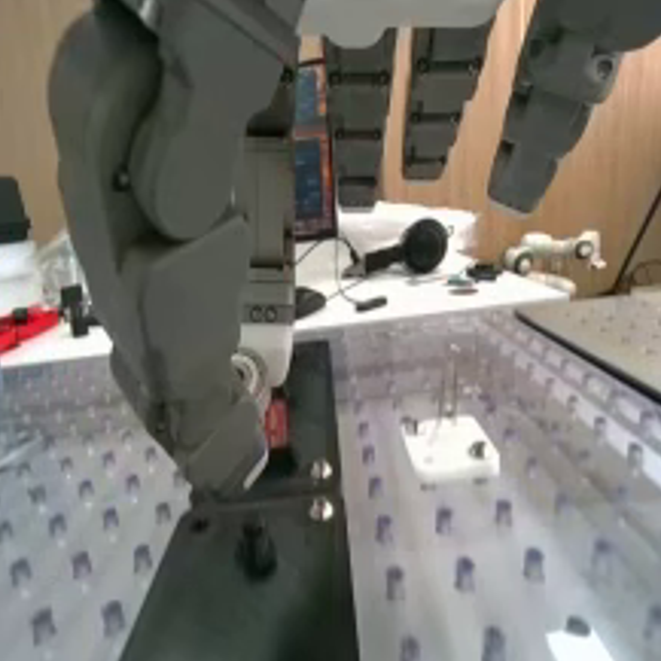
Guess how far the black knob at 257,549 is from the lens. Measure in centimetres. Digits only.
14.3

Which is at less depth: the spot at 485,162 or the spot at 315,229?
spot at 315,229

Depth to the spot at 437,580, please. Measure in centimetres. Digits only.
14.2

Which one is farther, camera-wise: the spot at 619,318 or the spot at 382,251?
spot at 382,251

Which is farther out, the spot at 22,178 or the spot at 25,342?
spot at 22,178

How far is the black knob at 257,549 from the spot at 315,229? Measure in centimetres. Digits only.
89.4

